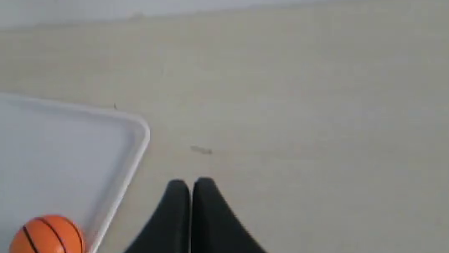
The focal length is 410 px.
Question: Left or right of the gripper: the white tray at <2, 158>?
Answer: Left, as far as I can tell.

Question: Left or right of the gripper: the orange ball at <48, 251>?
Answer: Left, as far as I can tell.

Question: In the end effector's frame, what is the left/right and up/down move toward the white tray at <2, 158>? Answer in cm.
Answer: The gripper should go 21.1 centimeters left and 15.4 centimeters down.

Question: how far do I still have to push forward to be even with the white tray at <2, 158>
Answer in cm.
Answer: Around 31.8 centimeters forward.

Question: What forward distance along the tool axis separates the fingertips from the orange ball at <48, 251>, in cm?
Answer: Roughly 16.0 centimeters.

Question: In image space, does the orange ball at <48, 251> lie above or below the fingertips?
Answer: In the 2D image, the orange ball at <48, 251> is below the fingertips.

